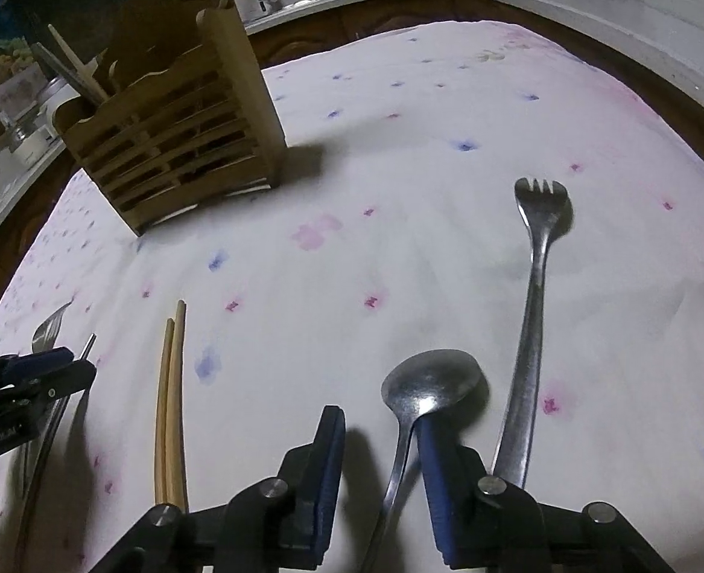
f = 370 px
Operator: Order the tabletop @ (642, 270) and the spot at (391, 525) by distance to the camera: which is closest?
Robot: The spot at (391, 525) is nearer.
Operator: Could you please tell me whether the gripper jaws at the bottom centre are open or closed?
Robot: Open
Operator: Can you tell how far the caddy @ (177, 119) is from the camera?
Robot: Looks like 211 mm.
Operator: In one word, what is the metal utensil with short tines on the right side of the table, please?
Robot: Fork
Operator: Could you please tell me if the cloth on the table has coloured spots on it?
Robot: Yes, it does.
